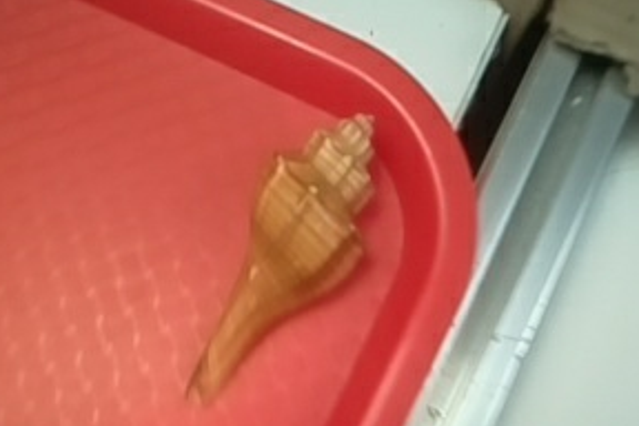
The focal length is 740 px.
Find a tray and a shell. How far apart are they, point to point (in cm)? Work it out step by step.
Tray: pixel (87, 98), depth ≈ 20.7 cm
Shell: pixel (305, 249), depth ≈ 18.4 cm
Difference in the image plane ≈ 7.8 cm
Depth difference = 20.7 − 18.4 = 2.3 cm
Distance = √(difference in the image plane² + depth difference²) = √(7.8² + 2.3²) = 8.1 cm
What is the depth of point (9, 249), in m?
0.200
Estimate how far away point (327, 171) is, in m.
0.182
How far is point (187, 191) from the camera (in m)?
0.205
